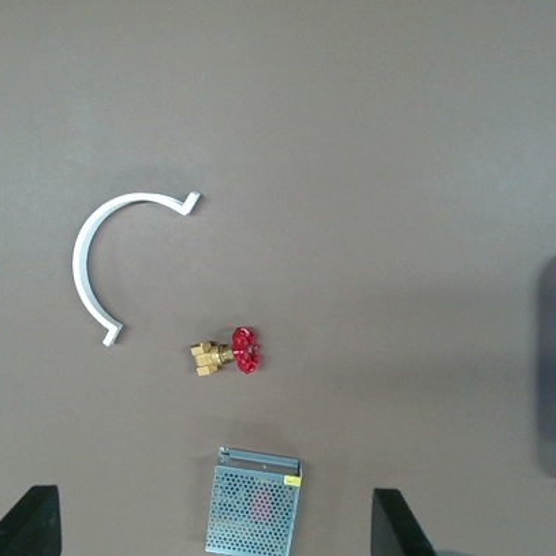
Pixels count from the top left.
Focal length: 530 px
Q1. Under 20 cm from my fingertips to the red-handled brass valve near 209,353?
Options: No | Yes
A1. No

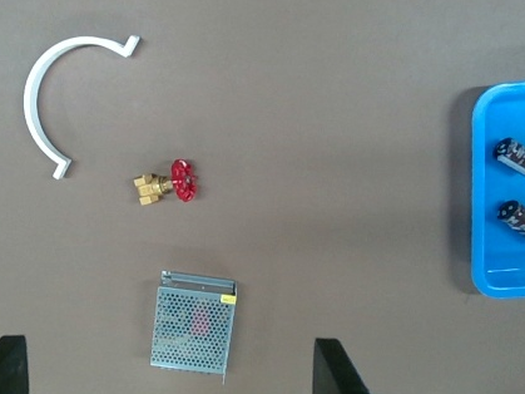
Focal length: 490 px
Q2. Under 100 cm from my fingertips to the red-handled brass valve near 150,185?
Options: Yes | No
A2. Yes

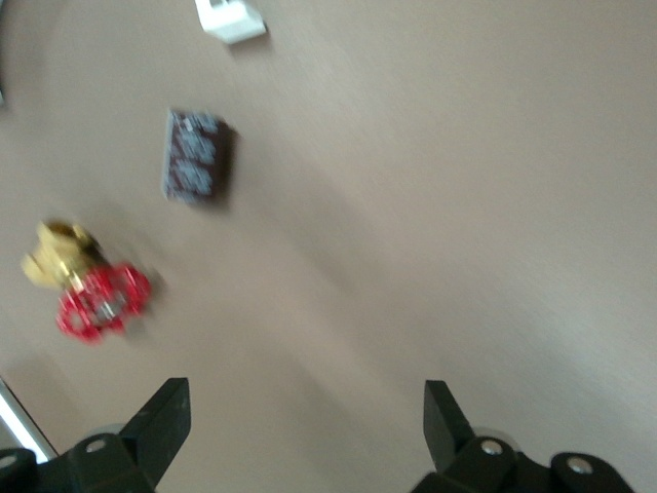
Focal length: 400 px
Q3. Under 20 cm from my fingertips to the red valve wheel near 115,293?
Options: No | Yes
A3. Yes

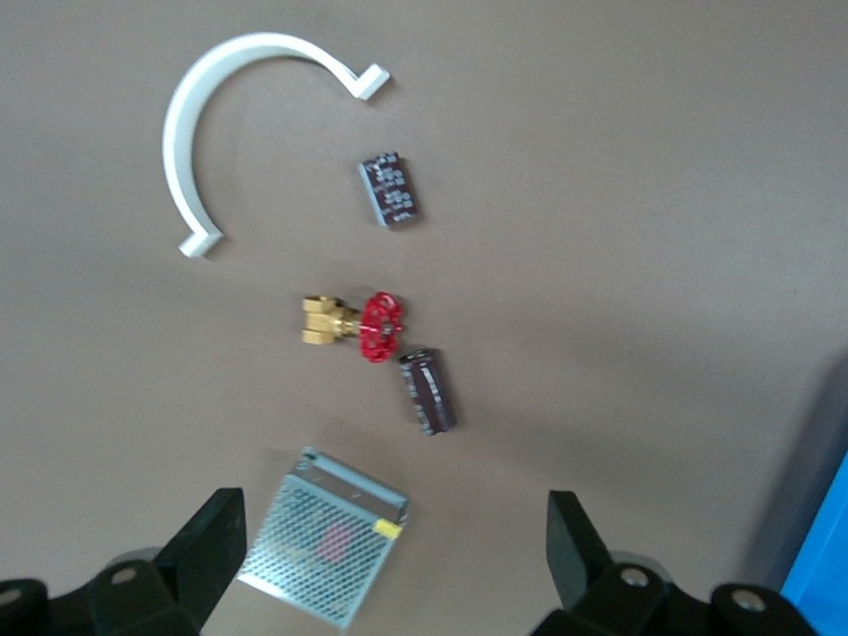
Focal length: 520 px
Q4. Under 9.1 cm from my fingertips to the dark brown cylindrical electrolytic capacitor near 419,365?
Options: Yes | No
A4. No

